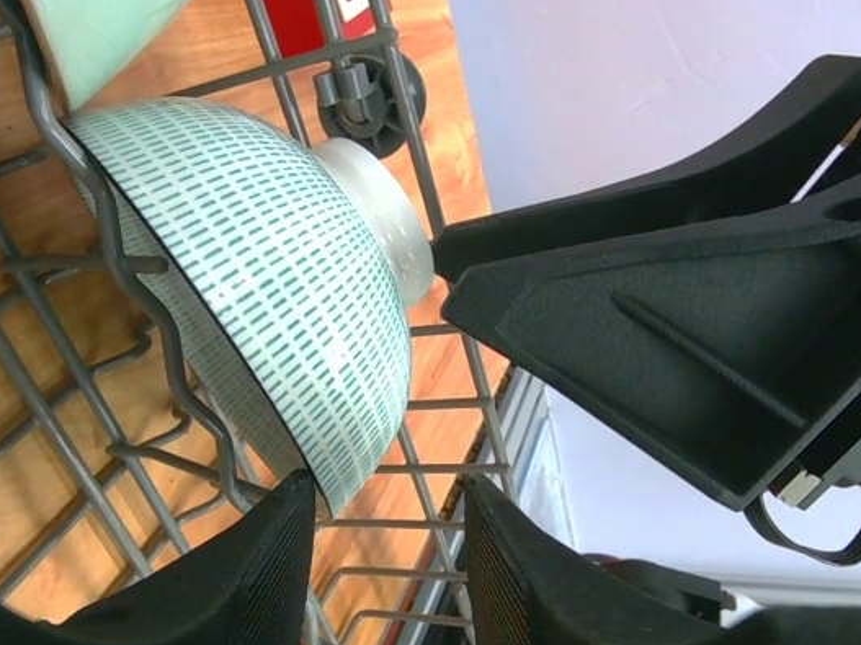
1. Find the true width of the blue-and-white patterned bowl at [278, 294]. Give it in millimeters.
Probably around 44 mm.
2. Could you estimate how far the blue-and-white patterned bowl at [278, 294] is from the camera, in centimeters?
12.9 cm from the camera.
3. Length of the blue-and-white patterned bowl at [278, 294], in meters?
0.089 m end to end.
